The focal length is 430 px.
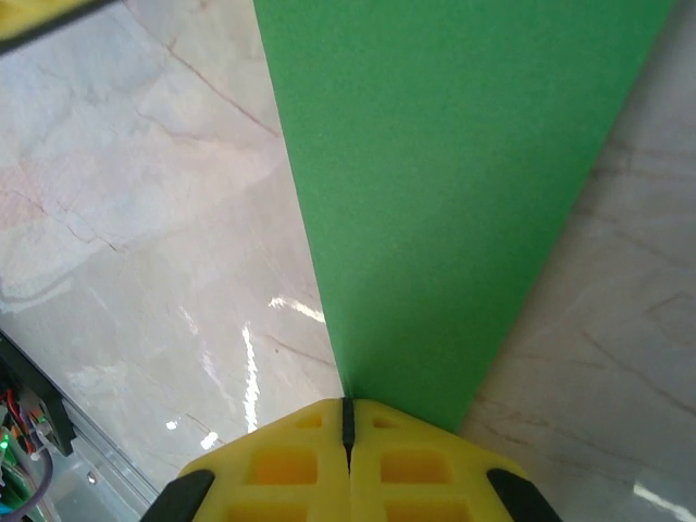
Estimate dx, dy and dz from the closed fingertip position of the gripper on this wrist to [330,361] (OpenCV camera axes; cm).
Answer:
(-0.4, -1.3, 0.1)

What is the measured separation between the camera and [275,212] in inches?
3.33

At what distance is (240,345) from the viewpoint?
11.4cm

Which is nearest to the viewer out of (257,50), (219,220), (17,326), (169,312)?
(257,50)

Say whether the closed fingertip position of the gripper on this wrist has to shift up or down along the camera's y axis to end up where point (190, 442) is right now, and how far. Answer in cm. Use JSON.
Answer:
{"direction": "down", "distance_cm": 3.6}

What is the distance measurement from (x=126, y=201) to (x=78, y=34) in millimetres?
42

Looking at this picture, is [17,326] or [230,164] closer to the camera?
[230,164]

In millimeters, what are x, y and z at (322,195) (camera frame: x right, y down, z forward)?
(-4, -12, 74)

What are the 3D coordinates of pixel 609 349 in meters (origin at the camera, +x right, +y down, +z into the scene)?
(0.036, 0.012, 0.057)

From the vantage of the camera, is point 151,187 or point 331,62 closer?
point 331,62

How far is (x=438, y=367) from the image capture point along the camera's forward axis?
0.243ft

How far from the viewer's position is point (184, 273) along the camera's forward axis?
116 mm

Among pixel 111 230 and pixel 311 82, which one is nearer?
pixel 311 82

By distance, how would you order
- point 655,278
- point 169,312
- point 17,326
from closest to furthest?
point 655,278, point 169,312, point 17,326

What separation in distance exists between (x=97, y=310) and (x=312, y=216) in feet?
0.44

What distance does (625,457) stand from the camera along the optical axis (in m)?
0.06

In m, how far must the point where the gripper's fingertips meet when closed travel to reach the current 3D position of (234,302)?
0.04

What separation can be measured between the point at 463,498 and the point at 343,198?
48mm

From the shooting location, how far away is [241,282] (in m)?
0.10

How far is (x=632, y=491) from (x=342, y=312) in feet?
0.17

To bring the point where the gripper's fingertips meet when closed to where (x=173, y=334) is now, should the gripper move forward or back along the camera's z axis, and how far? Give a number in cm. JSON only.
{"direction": "forward", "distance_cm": 4.4}

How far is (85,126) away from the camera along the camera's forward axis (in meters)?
0.12

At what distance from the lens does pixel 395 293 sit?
7.3cm

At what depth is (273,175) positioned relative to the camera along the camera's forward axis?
0.266 ft

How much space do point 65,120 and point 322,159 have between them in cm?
9.5

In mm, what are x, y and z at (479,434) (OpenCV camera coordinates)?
(24, 31, 76)

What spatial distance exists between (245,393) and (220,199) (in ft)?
0.20
